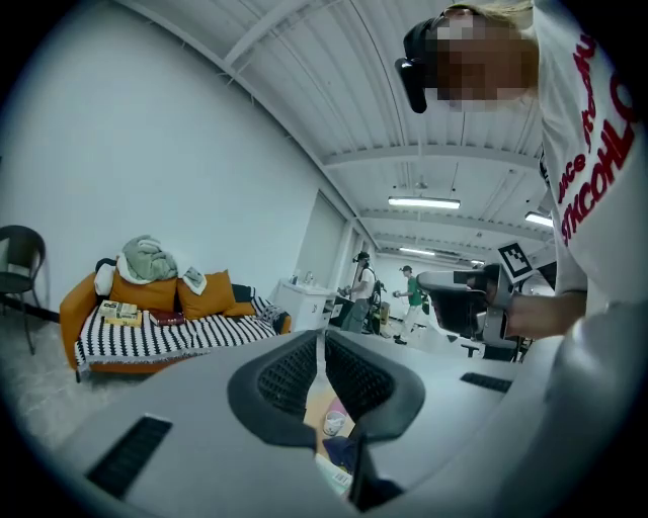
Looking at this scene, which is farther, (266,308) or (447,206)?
(447,206)

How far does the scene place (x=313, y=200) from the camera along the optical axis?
256.3 centimetres

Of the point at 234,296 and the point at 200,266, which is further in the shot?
the point at 234,296

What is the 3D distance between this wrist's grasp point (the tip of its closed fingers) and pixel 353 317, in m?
2.364

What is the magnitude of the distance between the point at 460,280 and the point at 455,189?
115.26 inches

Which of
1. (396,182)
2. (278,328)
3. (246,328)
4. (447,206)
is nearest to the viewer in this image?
(246,328)

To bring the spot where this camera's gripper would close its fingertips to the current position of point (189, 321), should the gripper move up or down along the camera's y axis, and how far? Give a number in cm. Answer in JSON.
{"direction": "down", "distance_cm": 46.6}

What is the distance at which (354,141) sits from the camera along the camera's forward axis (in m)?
1.847

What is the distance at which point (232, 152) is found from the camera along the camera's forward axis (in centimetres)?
132.4

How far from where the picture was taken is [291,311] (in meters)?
1.990

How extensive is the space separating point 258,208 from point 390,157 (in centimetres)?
181.4

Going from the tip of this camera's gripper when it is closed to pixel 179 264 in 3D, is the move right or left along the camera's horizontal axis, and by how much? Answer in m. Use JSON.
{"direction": "left", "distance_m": 1.144}

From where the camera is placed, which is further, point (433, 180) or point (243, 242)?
point (433, 180)

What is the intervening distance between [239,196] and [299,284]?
145.8cm

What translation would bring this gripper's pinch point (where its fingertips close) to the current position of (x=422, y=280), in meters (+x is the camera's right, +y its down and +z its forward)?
(0.159, -0.012, 0.112)

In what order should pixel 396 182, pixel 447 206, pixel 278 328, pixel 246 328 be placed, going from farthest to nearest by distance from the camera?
pixel 396 182 → pixel 447 206 → pixel 278 328 → pixel 246 328

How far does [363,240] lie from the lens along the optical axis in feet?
15.928

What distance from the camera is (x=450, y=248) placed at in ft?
12.686

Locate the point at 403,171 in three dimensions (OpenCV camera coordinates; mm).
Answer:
(1333, -1351, 2108)

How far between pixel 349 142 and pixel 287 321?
245.0cm

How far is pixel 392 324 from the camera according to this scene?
453.5 cm

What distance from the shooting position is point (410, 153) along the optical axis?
61.38 inches

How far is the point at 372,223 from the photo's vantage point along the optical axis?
14.468 ft

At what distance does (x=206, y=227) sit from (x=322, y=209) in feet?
7.379

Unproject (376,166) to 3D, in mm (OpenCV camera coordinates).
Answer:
(906, -1450, 2209)

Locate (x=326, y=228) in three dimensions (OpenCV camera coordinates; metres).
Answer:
(0.135, -0.602, 3.330)

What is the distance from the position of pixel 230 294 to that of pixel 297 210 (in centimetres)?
151.6
